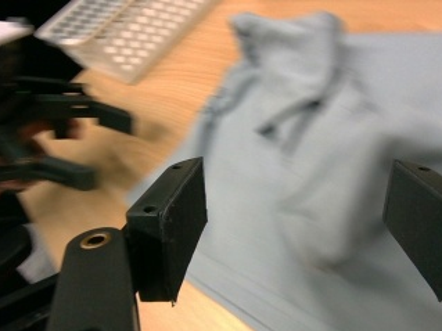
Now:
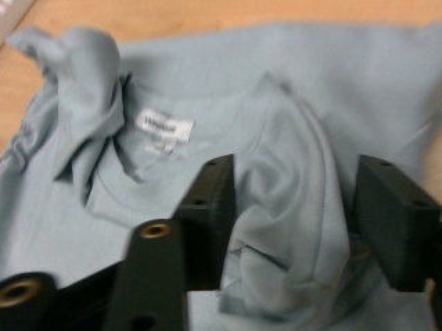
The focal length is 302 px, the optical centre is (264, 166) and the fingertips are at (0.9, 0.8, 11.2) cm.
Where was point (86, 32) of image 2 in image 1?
[329, 15]
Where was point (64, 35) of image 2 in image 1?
[300, 16]
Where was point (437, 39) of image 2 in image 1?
out of view
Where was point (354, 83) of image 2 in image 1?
out of view
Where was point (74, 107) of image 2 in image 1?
[294, 75]
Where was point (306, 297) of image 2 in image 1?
out of view
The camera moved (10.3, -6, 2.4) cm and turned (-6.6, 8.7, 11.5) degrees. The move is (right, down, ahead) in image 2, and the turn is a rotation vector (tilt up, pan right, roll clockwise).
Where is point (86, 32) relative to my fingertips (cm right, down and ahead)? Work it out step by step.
Same point in image 1: (329, 15)
Lens distortion: small
With the camera's turn undone = (329, 15) rotated by (6.6, -8.7, -11.5) degrees = (249, -35)
Shift in x = 249 - 86 = 163 px
Pixels from centre = 249 - 264 = -15 px
Depth = (focal length * move right - pixels from centre * move ahead) / shift = (302 * 10.3 - (-15) * 2.4) / 163 = (3110.6 - (-36)) / 163 = 3146.6 / 163 = 19.3 cm
Right of the camera ≈ -11.5 cm
Down from the camera ≈ -8.7 cm
From the fingertips = (right, down, depth) - fingertips = (-11.5, -8.7, 19.3) - (0.9, 0.8, 11.2) = (-12.4, -9.5, 8.1) cm
Between the fingers? no
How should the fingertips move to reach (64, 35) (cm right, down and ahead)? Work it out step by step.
Same point in image 1: (300, 16)
Lens distortion: small
With the camera's turn undone = (300, 16) rotated by (6.6, -8.7, -11.5) degrees = (219, -30)
Shift in x = 219 - 64 = 155 px
Pixels from centre = 219 - 264 = -45 px
Depth = (focal length * move right - pixels from centre * move ahead) / shift = (302 * 10.3 - (-45) * 2.4) / 155 = (3110.6 - (-108)) / 155 = 3218.6 / 155 = 20.8 cm
Right of the camera ≈ -14.0 cm
Down from the camera ≈ -9.2 cm
From the fingertips = (right, down, depth) - fingertips = (-14.0, -9.2, 20.8) - (0.9, 0.8, 11.2) = (-14.9, -10.0, 9.6) cm
Between the fingers? no
